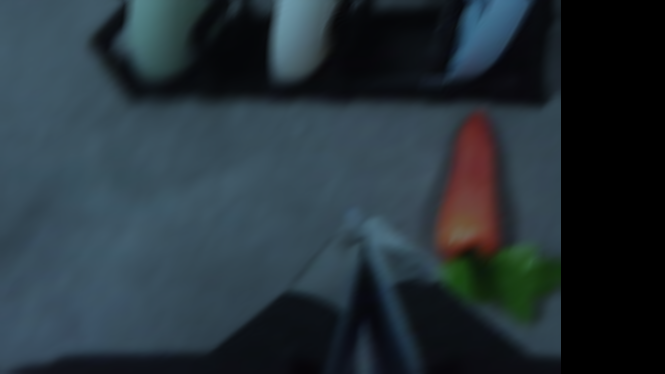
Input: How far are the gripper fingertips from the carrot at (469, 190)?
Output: 27.8 centimeters
